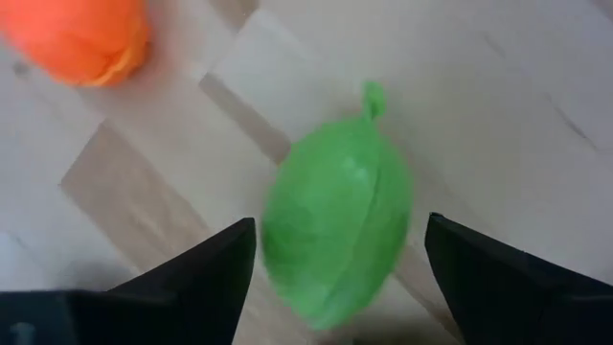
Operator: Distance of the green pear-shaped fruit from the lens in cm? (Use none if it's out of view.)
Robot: around 9.2cm
